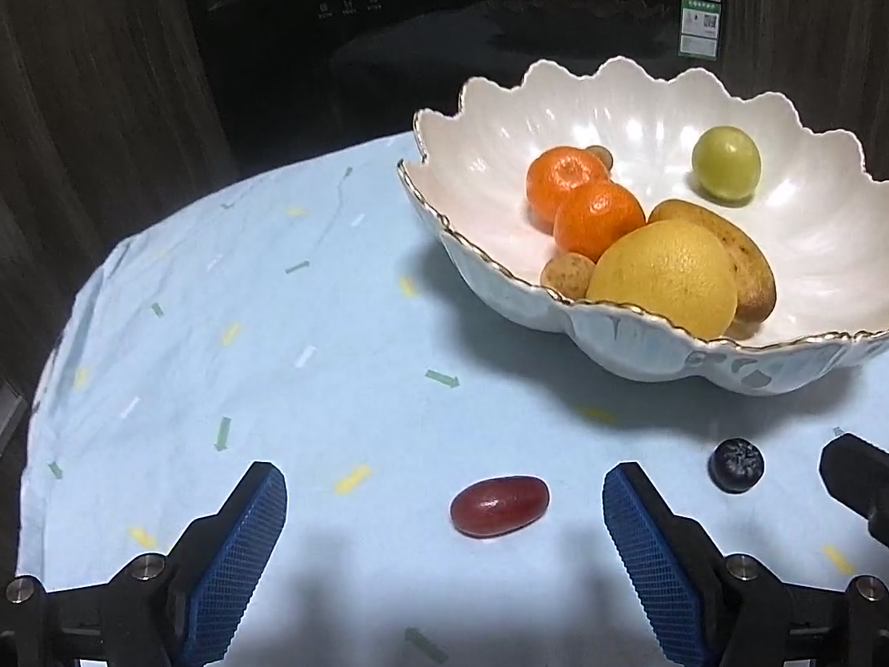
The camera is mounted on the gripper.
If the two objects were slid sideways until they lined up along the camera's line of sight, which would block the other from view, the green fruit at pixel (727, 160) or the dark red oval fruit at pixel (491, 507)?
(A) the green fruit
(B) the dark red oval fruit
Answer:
(B)
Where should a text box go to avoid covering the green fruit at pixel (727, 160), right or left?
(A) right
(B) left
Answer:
(B)
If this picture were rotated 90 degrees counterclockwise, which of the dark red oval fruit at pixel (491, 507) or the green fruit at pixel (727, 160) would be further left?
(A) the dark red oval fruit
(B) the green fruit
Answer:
(B)
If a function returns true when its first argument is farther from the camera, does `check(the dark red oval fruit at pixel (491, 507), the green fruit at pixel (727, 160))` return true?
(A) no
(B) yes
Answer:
(A)
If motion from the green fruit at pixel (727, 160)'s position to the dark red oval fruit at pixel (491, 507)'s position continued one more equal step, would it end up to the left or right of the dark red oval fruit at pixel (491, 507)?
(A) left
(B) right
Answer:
(A)
